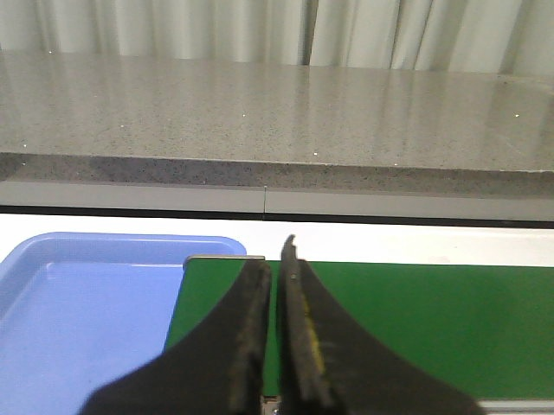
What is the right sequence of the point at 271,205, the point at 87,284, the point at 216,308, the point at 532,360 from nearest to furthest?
the point at 216,308
the point at 532,360
the point at 87,284
the point at 271,205

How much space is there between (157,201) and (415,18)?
78.2cm

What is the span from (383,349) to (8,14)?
1313 millimetres

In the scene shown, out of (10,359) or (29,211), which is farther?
(29,211)

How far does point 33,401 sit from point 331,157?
16.86 inches

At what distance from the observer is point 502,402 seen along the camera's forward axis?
299 millimetres

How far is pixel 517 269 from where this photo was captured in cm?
42.7

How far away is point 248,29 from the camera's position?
1061mm

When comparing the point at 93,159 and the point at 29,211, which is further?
the point at 29,211

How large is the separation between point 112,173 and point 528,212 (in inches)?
23.06

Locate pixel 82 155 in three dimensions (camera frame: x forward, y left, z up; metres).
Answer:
(0.567, 0.259, 0.044)

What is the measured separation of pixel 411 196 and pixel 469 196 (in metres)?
0.079

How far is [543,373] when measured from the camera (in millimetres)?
318

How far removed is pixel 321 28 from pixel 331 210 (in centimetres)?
60.4

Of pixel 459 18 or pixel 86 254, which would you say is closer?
pixel 86 254

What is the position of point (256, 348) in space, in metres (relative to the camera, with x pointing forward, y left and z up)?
(0.074, 0.004, -0.028)

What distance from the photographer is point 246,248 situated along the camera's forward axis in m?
0.557

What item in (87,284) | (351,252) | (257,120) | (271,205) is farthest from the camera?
(257,120)

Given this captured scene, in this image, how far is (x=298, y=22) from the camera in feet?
3.421

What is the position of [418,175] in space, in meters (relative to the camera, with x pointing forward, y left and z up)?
(0.579, -0.192, 0.017)

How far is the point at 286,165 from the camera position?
575 millimetres

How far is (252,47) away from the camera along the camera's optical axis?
1081mm

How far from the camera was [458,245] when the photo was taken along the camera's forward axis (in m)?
0.578
